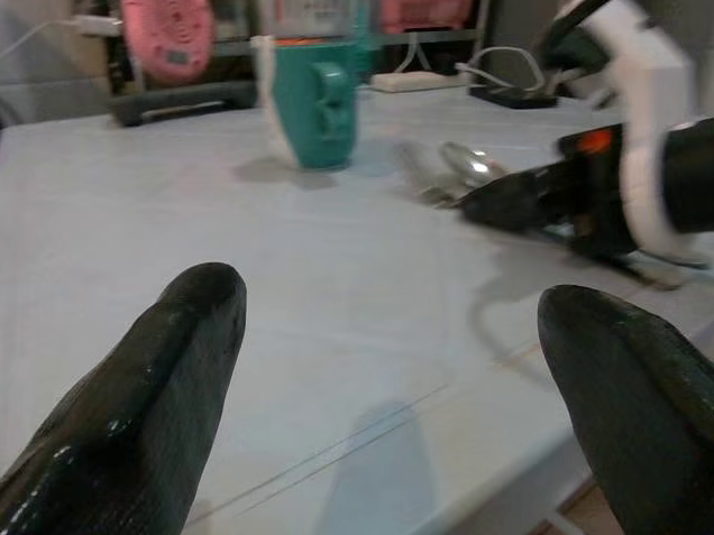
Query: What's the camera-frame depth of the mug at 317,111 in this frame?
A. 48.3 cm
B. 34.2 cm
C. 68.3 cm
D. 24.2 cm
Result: B
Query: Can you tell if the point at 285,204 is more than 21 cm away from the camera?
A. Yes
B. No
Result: A
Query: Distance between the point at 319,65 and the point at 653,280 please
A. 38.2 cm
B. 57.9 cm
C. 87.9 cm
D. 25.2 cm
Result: D
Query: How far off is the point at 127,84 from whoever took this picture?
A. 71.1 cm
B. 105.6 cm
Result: A
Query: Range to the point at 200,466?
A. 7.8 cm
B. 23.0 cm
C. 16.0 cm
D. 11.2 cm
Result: A
